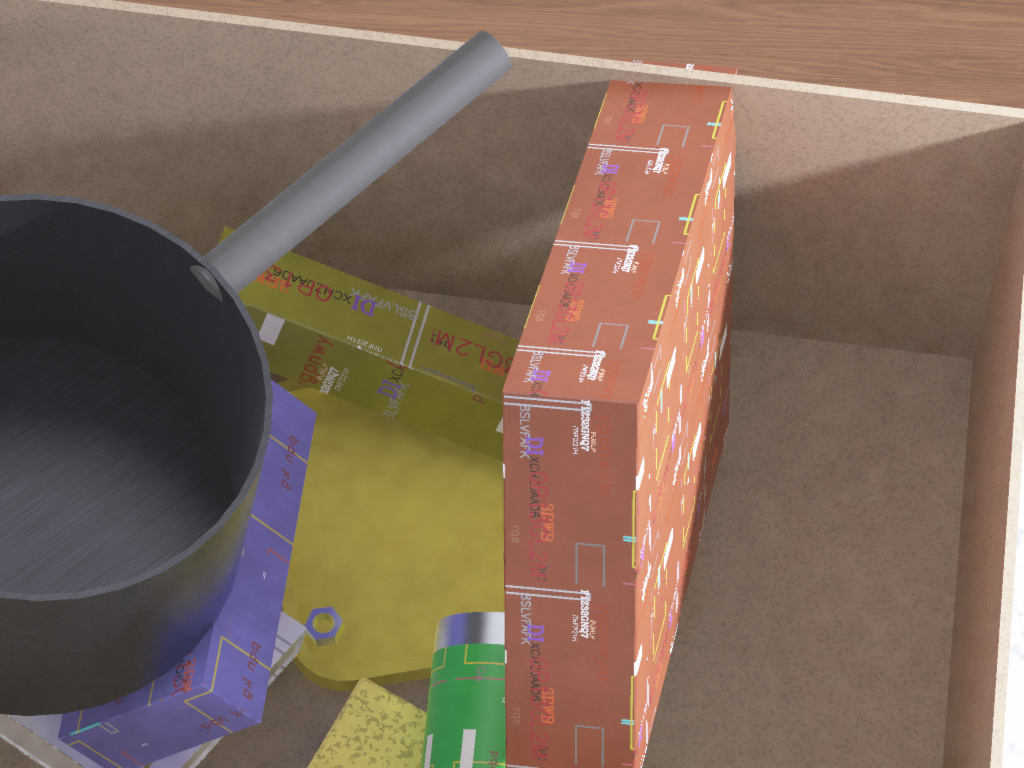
[INFO] the nut seen at [322, 616] camera distance: 7 feet.
[INFO] sensor-to-box seen at [617, 425] distance: 6 feet.
[INFO] the point at [910, 86] depth: 10 feet.
[INFO] depth of the point at [689, 182]: 6 feet.
[INFO] camera distance the point at [69, 182] minus the point at [509, 745]: 1 foot.
[INFO] the point at [727, 419] depth (from camera): 7 feet.
